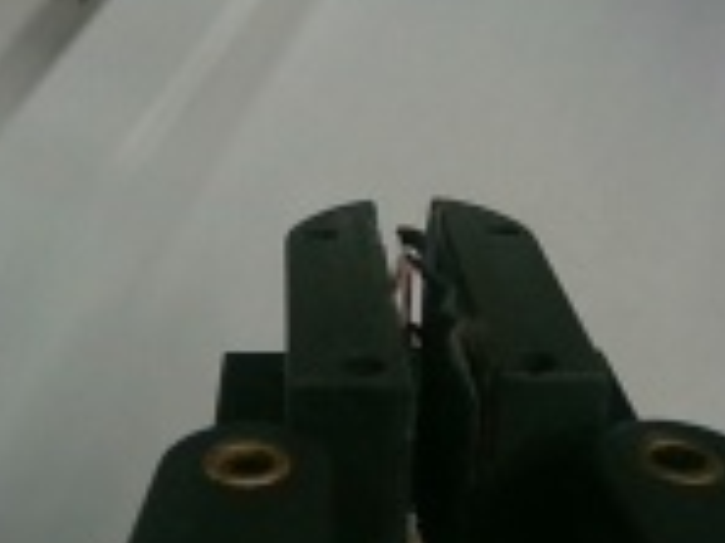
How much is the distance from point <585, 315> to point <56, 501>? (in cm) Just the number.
10.6
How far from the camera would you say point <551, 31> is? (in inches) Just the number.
9.9
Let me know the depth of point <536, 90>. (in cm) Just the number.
24.0
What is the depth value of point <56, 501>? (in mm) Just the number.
171
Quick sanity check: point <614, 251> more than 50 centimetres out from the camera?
no
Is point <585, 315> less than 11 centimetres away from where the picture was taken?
no
